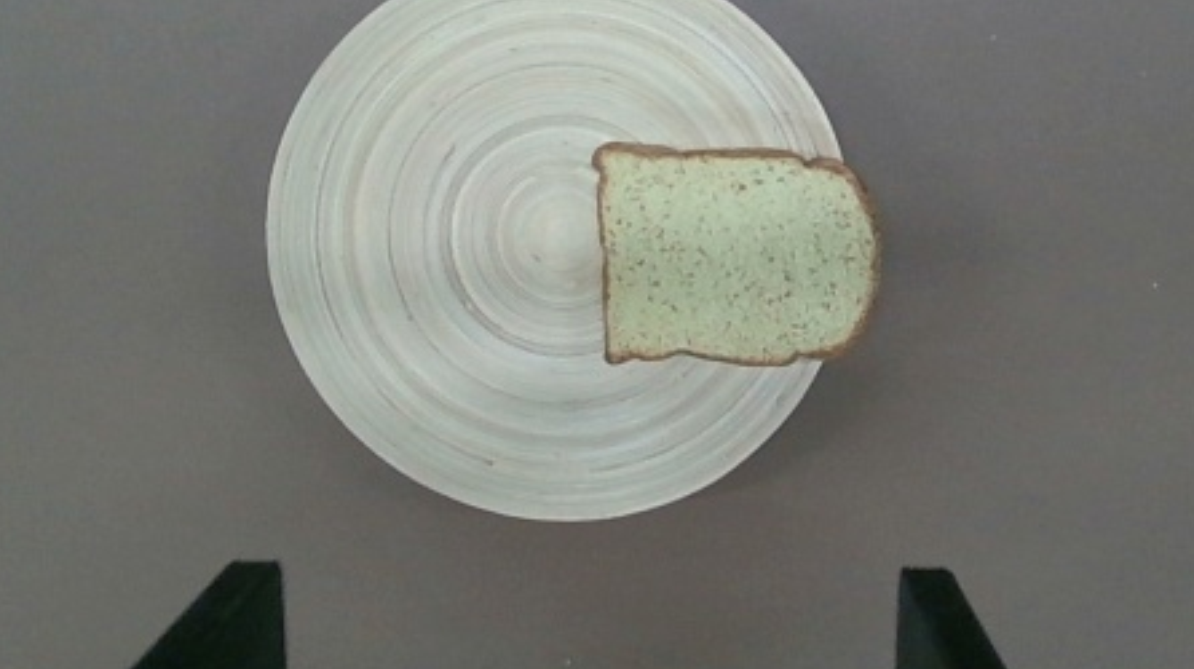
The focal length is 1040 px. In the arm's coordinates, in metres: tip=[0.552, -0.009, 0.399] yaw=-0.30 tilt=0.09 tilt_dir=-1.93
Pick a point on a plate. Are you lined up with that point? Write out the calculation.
Plate: pixel (429, 199)
Going straight down, the gripper lands at: (645, 187)
Offset right in the picture ≈ -0.116 m
Offset up in the picture ≈ -0.009 m
Picture right, in the arm's axes = (cos(yaw), sin(yaw)) = (cos(-0.30), sin(-0.30)) = (0.955, -0.296)
Picture up, in the arm's axes = (-sin(yaw), cos(yaw)) = (0.296, 0.955)
Move = offset right × picture right + offset up × picture up = -0.116 × (0.955, -0.296) + (-0.009) × (0.296, 0.955) = (-0.113, 0.026) m
New position = tip + move = (0.552, -0.009) + (-0.113, 0.026) = (0.439, 0.017) m
Distance to move = √((-0.113)² + 0.026²) = 0.116 m
Lined up (within 0.02 m)? 0.116 ≥ 0.02, so no
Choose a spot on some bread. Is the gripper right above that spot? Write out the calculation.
Bread: pixel (740, 250)
Going straight down, the gripper lands at: (645, 187)
Offset right in the picture ≈ 0.047 m
Offset up in the picture ≈ -0.030 m
Picture right, in the arm's axes = (cos(yaw), sin(yaw)) = (cos(-0.30), sin(-0.30)) = (0.955, -0.296)
Picture up, in the arm's axes = (-sin(yaw), cos(yaw)) = (0.296, 0.955)
Move = offset right × picture right + offset up × picture up = 0.047 × (0.955, -0.296) + (-0.030) × (0.296, 0.955) = (0.036, -0.043) m
New position = tip + move = (0.552, -0.009) + (0.036, -0.043) = (0.588, -0.052) m
Distance to move = √(0.036² + (-0.043)²) = 0.056 m
Lined up (within 0.02 m)? 0.056 ≥ 0.02, so no
